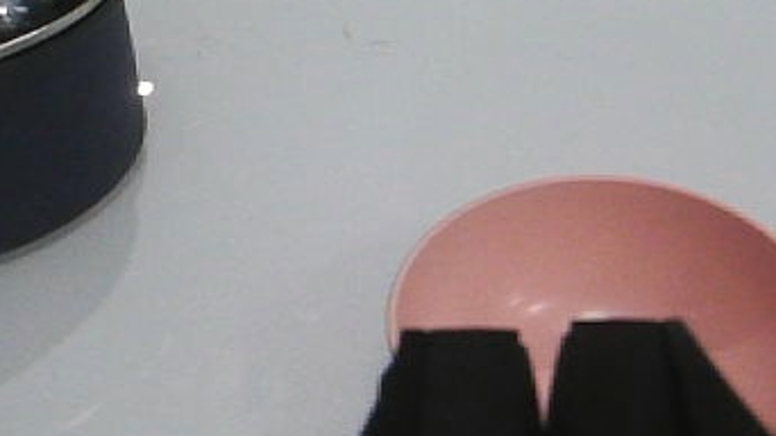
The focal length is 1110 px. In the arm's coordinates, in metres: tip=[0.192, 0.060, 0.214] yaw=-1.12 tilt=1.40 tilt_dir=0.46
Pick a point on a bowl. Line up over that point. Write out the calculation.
Bowl: pixel (541, 255)
Where the gripper would land: (546, 410)
Gap right in the image ≈ -0.001 m
Gap up in the image ≈ 0.230 m
Image right, in the arm's axes = (cos(yaw), sin(yaw)) = (cos(-1.12), sin(-1.12)) = (0.436, -0.900)
Image up, in the arm's axes = (-sin(yaw), cos(yaw)) = (0.900, 0.436)
Move = gap right * image right + gap up * image up = -0.001 * (0.436, -0.900) + 0.230 * (0.900, 0.436) = (0.207, 0.101) m
Goal = tip + move = (0.192, 0.060) + (0.207, 0.101) = (0.399, 0.161) m
Distance to move = sqrt(0.207^2 + 0.101^2) = 0.230 m
Already lined up (within 0.02 m)? 0.230 >= 0.02, so no
